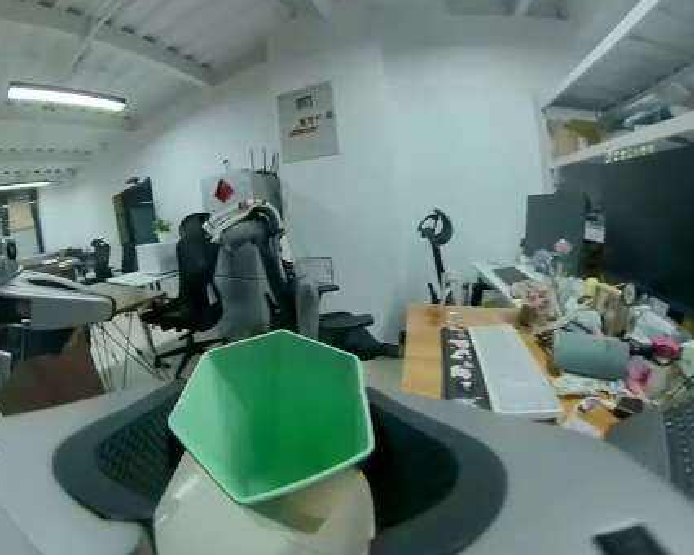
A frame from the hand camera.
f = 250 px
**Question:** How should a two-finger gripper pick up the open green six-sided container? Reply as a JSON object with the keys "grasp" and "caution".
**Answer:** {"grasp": "pinch one side wall at the rim, with one finger inside and one outside", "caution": "grip gently so the thin wall doesn't bend"}

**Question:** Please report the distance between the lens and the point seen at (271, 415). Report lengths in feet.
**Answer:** 0.3 ft

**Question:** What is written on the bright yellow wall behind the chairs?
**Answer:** The wall is white, not yellow.

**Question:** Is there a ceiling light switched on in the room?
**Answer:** Yes, it's lit.

